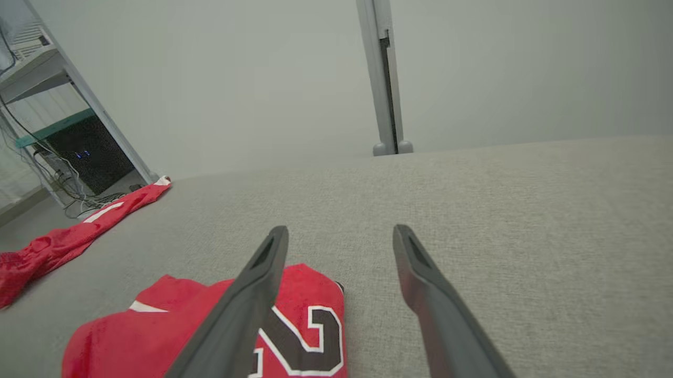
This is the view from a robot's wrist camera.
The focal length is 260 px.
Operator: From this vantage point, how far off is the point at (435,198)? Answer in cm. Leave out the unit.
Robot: 27.2
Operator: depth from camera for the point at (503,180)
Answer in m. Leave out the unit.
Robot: 0.274
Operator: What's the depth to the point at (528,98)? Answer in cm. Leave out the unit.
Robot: 56.8
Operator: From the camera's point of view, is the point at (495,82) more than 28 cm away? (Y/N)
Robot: Y
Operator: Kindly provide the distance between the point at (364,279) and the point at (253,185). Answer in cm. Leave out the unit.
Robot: 27.2
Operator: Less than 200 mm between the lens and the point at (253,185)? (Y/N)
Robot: N
